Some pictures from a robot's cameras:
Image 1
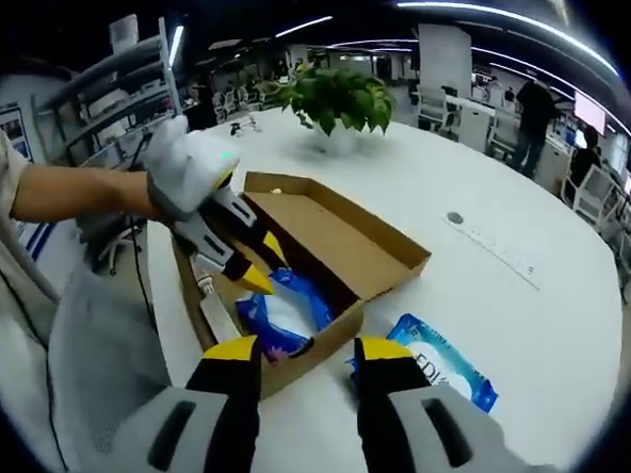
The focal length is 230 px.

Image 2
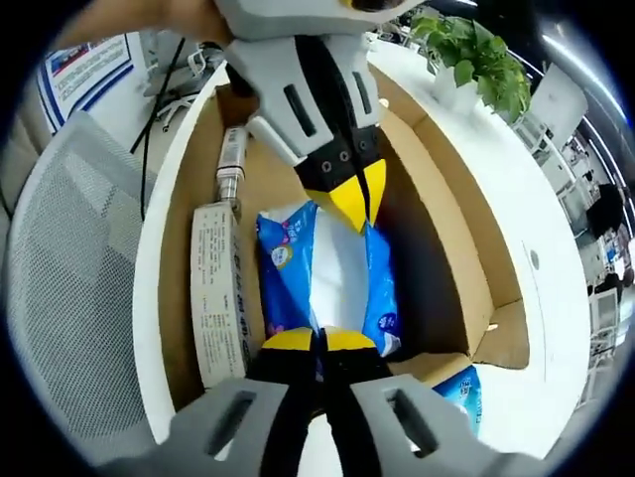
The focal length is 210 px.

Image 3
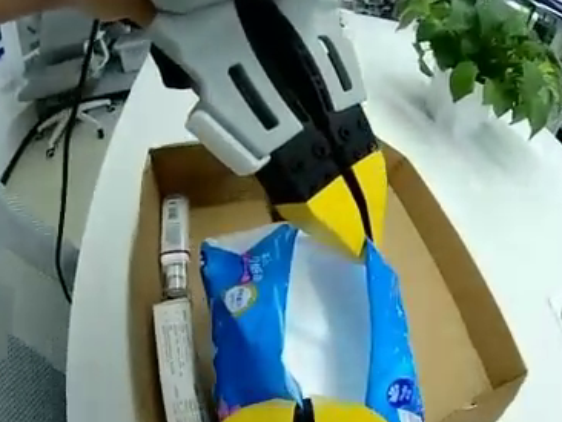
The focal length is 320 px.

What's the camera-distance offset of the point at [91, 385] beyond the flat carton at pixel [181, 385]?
41 mm
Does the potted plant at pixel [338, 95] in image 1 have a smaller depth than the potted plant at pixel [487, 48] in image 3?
no
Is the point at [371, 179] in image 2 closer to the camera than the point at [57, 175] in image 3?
yes
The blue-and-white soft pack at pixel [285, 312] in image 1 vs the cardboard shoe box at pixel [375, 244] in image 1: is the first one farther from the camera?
no
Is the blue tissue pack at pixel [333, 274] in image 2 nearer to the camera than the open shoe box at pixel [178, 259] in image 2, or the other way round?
the open shoe box
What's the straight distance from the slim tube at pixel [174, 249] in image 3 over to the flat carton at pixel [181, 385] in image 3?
141 mm
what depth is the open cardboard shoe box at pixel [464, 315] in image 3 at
278 mm
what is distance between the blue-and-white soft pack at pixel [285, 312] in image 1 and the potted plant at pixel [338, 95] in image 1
582 mm
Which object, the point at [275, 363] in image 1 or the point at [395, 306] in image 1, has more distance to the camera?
the point at [395, 306] in image 1
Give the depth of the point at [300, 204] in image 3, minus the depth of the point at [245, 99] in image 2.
-77 mm
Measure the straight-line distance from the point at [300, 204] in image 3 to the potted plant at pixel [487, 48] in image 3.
541 mm
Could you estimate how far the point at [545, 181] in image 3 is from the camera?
529 mm
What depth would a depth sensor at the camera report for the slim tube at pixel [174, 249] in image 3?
289 mm
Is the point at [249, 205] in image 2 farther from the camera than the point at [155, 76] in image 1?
no
